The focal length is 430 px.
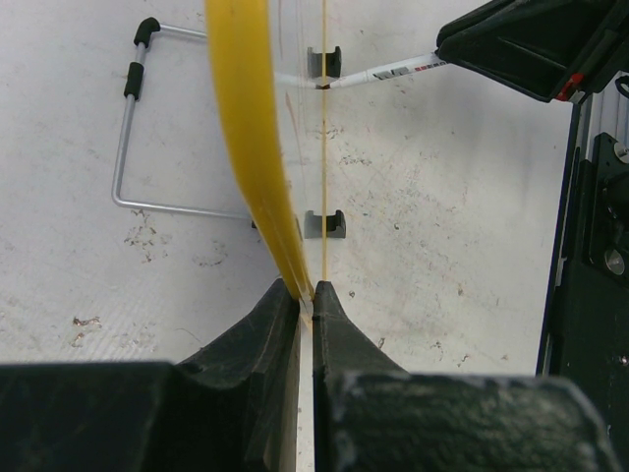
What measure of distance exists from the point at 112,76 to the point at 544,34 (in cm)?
29.8

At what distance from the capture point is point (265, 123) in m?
0.059

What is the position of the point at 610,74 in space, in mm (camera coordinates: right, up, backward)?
(183, 100, -258)

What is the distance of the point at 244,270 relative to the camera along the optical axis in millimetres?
308

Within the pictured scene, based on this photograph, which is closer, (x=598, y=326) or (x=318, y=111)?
(x=318, y=111)

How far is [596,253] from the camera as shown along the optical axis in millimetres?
450

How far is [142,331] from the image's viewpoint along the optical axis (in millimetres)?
271

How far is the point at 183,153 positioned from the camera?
0.319 metres

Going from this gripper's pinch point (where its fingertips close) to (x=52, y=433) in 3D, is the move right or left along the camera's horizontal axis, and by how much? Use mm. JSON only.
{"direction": "left", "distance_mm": 16}

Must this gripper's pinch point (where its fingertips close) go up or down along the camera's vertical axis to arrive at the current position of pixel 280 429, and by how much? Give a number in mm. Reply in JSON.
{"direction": "down", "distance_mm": 22}

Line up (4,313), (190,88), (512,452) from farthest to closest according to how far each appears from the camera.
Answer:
1. (190,88)
2. (4,313)
3. (512,452)

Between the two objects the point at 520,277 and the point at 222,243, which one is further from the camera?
the point at 520,277

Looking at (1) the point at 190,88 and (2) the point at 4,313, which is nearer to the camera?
(2) the point at 4,313

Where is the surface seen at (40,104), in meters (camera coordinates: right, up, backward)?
(-0.188, 0.090, -0.292)

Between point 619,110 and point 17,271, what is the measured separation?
70.5 centimetres

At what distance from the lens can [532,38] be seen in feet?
0.862

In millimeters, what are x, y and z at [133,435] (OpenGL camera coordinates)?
(-14, -15, -32)

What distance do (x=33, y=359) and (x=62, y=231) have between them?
7.9cm

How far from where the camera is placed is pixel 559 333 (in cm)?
40.5

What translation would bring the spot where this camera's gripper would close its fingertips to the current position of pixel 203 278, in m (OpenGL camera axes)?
(-0.074, -0.011, -0.147)

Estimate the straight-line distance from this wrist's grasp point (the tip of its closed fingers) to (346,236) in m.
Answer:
0.203

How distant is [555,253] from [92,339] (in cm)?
42.9

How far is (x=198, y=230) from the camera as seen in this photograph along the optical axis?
305 millimetres

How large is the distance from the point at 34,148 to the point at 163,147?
3.20 inches

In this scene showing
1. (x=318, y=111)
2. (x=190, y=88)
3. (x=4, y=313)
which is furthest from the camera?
(x=318, y=111)

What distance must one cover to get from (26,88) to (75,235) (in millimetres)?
110

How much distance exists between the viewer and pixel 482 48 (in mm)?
275
